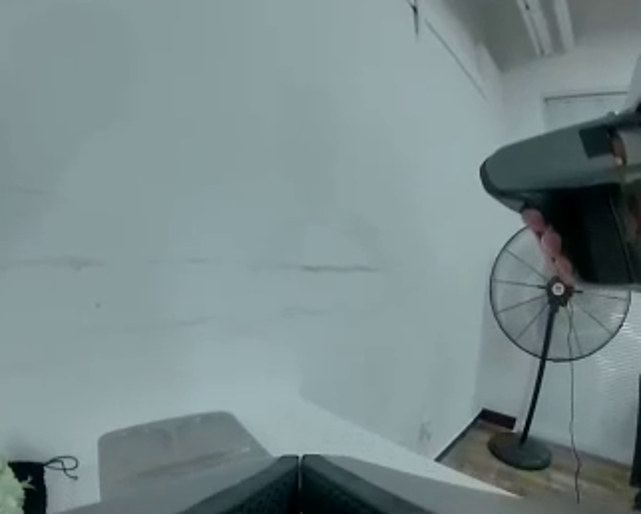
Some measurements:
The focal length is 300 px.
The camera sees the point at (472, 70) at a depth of 1365 mm.
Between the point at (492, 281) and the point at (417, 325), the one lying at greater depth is the point at (492, 281).
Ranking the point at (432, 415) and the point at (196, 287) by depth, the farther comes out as the point at (432, 415).
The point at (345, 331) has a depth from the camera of 755 mm.
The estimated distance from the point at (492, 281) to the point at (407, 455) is 1352 mm.
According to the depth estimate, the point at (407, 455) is 432 mm from the camera.
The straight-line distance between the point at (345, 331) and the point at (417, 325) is 379 mm.
